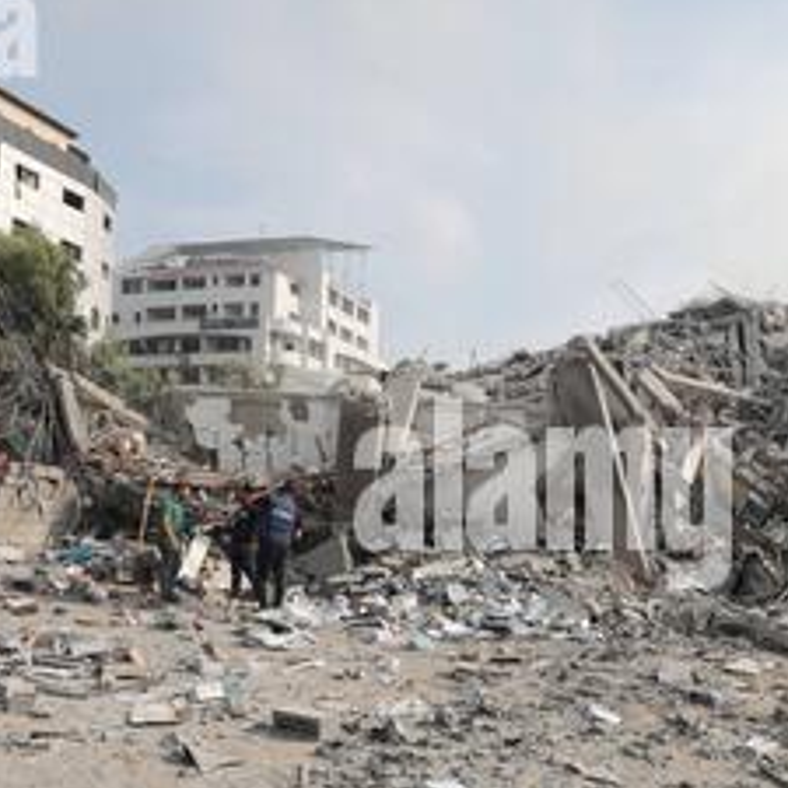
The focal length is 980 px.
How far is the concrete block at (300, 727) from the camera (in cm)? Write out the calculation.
Edge pixels: (270, 721), (323, 728)
True span ≈ 26.5 cm
Span in the image = sqrt((323 - 270)^2 + (728 - 721)^2) = 53 px
Depth = focal length * true span / span in the image = 980 * 26.5 / 53 = 490.0 cm
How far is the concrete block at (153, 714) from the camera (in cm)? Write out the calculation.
Edge pixels: (126, 716), (180, 713)
True span ≈ 27.2 cm
Span in the image = sqrt((180 - 126)^2 + (716 - 713)^2) = 54 px
Depth = focal length * true span / span in the image = 980 * 27.2 / 54 = 493.6 cm
